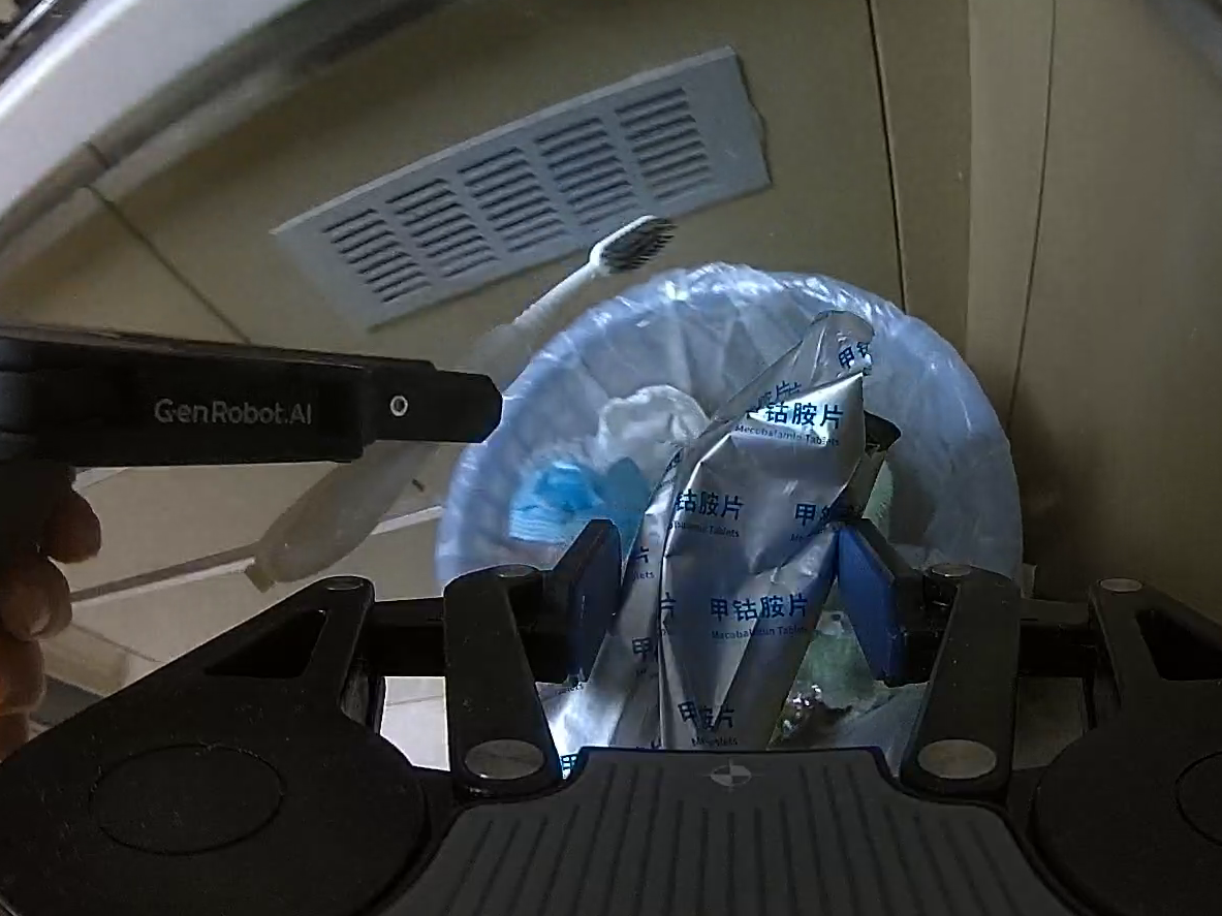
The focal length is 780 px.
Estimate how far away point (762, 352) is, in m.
0.382
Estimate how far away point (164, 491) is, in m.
0.466
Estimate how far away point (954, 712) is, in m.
0.064
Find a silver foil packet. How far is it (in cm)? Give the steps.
Location: (728, 576)
Edge pixels: (649, 505), (823, 598)
Size in the image = sqrt((823 - 649)^2 + (598 - 505)^2) = 197 px
True size ≈ 3.5 cm
Depth = focal length * true size / size in the image = 780 * 3.5 / 197 = 13.9 cm
